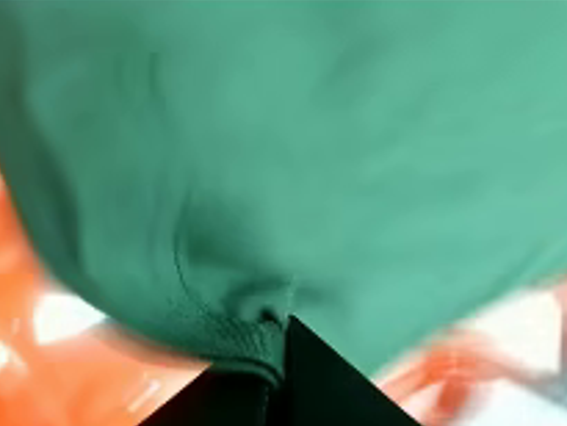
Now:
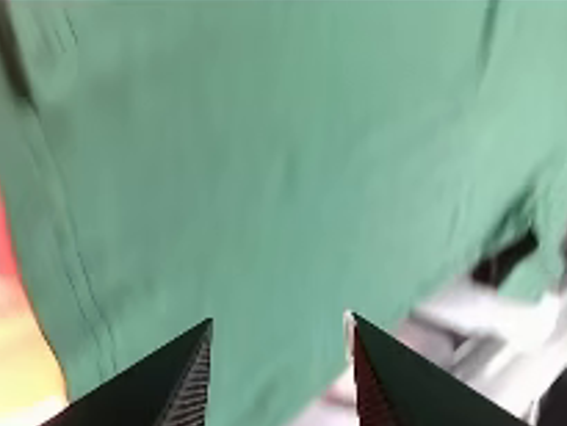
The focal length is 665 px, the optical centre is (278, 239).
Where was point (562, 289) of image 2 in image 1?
out of view
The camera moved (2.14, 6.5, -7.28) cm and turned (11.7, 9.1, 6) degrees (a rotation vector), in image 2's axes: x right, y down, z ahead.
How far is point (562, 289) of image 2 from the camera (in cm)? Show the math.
In image 1: out of view, so can't triangulate
Estimated depth: about 79.0 cm
